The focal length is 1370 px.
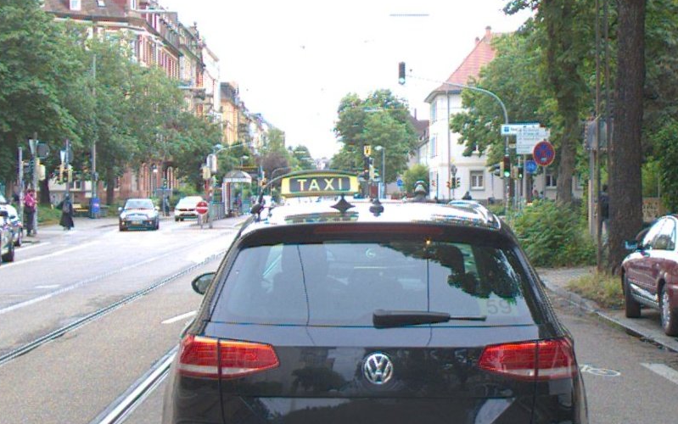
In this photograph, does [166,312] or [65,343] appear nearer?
[65,343]

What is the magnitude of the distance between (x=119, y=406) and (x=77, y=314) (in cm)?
819

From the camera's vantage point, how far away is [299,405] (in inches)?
198

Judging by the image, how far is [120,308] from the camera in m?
19.1

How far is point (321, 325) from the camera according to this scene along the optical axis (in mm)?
5028

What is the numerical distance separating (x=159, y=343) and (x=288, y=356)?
9.63m

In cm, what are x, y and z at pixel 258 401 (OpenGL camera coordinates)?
(-29, -66, -498)

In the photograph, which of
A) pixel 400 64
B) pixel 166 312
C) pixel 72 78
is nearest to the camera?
pixel 166 312

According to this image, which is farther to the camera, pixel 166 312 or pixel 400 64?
pixel 400 64

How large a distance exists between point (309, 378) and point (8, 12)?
70780mm

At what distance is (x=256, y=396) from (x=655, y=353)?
1004 cm

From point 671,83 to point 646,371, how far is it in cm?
2548

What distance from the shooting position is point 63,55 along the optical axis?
75.6 meters

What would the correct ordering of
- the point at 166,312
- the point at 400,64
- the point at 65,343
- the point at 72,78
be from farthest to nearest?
the point at 72,78 > the point at 400,64 > the point at 166,312 > the point at 65,343

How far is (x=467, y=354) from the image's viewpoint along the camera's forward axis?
5017mm

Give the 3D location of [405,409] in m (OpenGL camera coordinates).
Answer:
(0.24, -0.68, -4.98)

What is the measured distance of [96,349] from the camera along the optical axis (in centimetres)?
1380

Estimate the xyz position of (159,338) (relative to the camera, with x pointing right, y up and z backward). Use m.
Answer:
(-1.93, -1.31, -14.87)

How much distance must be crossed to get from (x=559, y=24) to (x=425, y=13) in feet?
78.7

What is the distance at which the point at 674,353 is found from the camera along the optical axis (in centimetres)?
1439

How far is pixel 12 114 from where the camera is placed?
240 ft

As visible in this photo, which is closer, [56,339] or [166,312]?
[56,339]

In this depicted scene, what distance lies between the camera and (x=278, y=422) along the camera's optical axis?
5.00m
